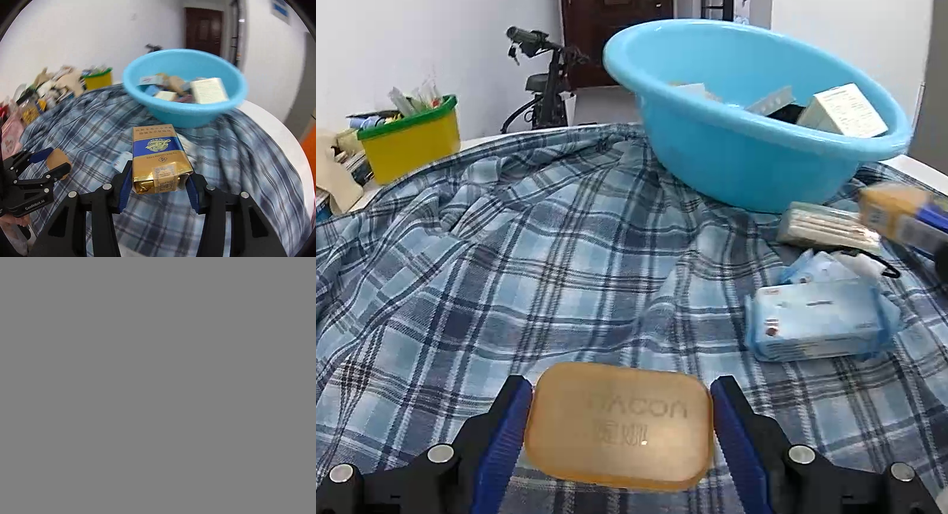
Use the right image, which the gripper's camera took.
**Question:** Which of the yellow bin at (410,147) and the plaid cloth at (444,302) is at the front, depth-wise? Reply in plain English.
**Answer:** Of the yellow bin at (410,147) and the plaid cloth at (444,302), the one in front from the camera's view is the plaid cloth.

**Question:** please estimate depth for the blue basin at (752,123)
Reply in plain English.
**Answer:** Along the camera's viewing axis, the blue basin at (752,123) is 0.211 m out.

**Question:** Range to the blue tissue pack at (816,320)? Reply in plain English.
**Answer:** The z-distance from the camera to the blue tissue pack at (816,320) is 0.183 m.

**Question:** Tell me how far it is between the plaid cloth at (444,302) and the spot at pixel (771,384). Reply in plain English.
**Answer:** The actual distance between the plaid cloth at (444,302) and the spot at pixel (771,384) is close to 0.203 m.

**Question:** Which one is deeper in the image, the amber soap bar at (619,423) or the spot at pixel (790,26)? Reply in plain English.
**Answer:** Between the amber soap bar at (619,423) and the spot at pixel (790,26), the one that lies farther from the camera is the spot at pixel (790,26).

